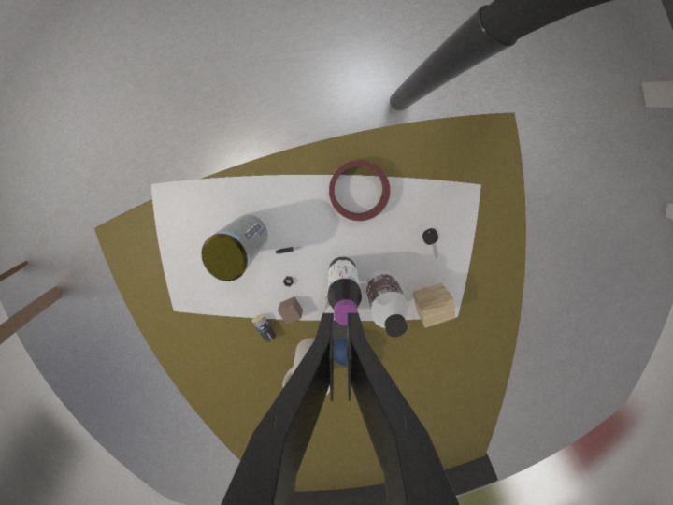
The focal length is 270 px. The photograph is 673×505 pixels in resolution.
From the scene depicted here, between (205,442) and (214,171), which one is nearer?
(214,171)

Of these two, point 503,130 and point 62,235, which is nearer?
point 503,130

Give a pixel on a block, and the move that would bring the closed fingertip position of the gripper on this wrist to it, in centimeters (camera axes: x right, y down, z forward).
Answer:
(290, 310), offset (-8.1, 6.2, 32.7)

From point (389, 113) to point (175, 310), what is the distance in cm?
109.1

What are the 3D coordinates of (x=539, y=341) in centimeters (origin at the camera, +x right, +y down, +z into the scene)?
(150.5, 66.1, 152.8)

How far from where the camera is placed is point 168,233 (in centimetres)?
43.4

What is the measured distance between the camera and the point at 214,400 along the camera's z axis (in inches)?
23.08

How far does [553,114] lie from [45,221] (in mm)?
3445

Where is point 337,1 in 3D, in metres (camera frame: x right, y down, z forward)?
(0.006, -1.158, 0.865)

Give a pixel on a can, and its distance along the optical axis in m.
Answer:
(234, 248), 0.318 m

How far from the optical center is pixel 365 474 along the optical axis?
73.5 cm

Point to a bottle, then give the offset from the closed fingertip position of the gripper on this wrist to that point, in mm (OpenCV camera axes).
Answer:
[343, 288], offset (7, 8, 226)

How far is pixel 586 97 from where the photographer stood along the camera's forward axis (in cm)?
95.4

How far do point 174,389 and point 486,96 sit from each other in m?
2.750

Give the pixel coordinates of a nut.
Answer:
[286,283]

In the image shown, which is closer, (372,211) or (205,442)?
(372,211)

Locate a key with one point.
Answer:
[431,238]

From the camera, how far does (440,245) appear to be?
0.448 metres

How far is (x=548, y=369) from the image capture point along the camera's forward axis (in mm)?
1652

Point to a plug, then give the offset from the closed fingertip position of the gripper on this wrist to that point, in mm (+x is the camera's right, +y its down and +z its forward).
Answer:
[286, 250], offset (-84, -43, 315)

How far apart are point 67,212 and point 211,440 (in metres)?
2.224

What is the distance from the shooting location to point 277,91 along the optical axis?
1022mm

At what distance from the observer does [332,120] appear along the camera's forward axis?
1073 millimetres
